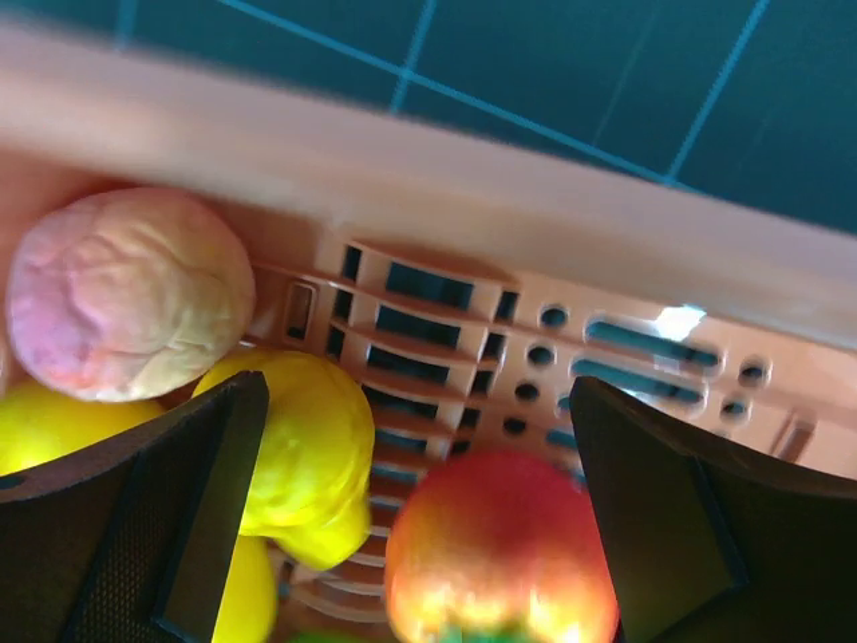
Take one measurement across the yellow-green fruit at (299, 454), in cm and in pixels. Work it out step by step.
Real span ≈ 7.6 cm
Opposite edges: (264, 349), (337, 563)
Apparent span = √((337 − 264)² + (563 − 349)²) = 226 px
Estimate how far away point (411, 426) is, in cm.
18.7
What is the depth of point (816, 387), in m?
0.185
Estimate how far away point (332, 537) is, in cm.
16.9
